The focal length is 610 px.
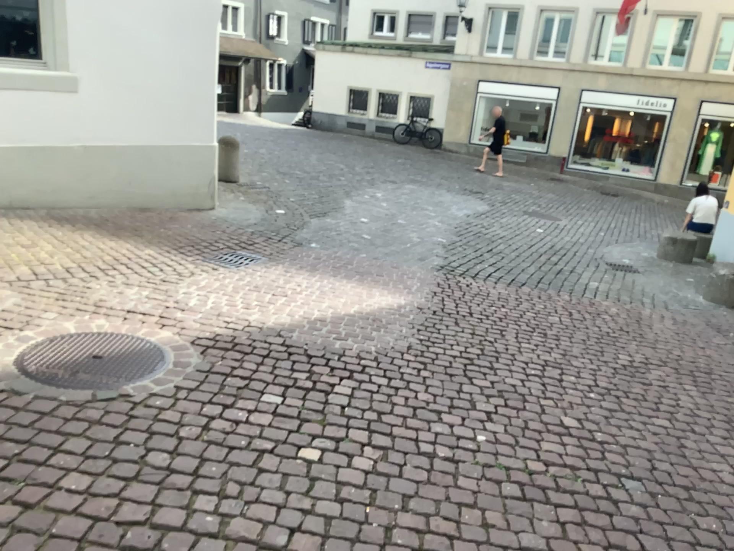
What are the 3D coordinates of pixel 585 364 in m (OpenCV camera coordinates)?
(1.51, 0.60, 4.10)

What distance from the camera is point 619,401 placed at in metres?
3.54

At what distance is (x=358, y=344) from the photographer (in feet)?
12.7

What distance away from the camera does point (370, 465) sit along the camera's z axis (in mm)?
2502

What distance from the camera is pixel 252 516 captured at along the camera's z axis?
207cm

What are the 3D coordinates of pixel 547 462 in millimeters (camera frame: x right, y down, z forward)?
(833, 831, 2713)

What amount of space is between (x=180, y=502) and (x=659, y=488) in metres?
2.00

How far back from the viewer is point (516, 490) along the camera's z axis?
245 cm

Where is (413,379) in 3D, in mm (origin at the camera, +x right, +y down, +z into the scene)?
(296, 587, 3463)

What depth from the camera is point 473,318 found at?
4.78 metres

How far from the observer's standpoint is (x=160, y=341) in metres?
3.45

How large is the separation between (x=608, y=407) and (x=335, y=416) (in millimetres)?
1610

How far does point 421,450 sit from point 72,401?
1.56 meters

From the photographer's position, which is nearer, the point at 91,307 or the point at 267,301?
the point at 91,307

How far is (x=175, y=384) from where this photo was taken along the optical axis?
117 inches

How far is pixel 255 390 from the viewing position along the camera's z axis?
303 cm

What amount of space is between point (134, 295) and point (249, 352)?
1.19 m

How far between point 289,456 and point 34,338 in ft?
5.61

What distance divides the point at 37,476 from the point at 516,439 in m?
2.02
